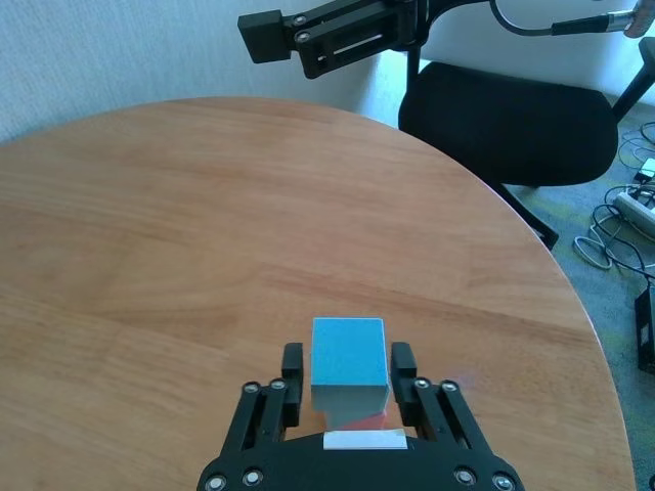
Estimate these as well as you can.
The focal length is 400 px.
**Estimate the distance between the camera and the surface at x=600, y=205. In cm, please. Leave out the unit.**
140.3

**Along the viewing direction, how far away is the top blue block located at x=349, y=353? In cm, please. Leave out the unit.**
16.2

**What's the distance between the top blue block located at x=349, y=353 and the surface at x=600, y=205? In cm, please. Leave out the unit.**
158.6

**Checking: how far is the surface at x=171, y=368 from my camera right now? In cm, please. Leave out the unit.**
25.3

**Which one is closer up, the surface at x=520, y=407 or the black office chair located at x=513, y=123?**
surface at x=520, y=407

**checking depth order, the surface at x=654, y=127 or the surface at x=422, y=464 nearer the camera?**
surface at x=422, y=464

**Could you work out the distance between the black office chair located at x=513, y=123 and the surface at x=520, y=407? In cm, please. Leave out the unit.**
90.4

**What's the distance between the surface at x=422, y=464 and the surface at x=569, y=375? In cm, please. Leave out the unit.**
19.8

